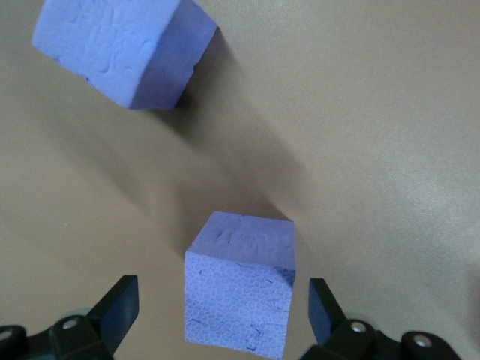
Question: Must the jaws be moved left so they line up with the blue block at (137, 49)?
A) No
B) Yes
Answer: B

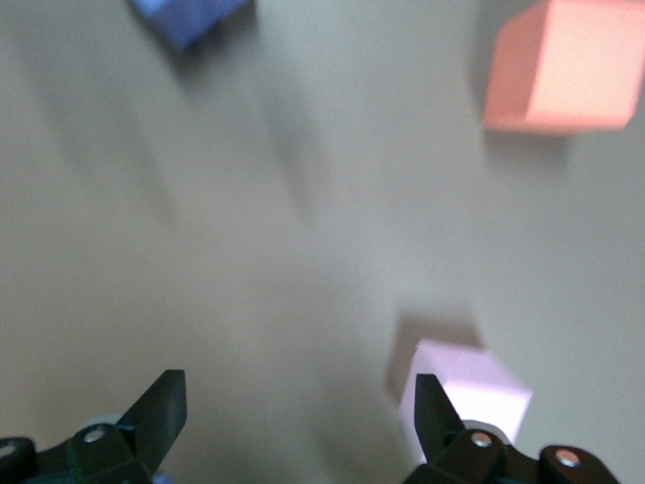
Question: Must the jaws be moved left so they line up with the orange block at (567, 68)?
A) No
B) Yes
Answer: A

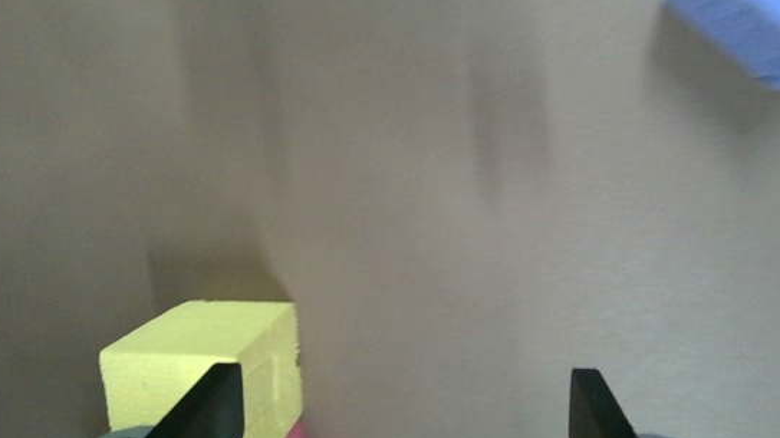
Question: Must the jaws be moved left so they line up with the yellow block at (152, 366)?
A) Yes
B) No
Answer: A

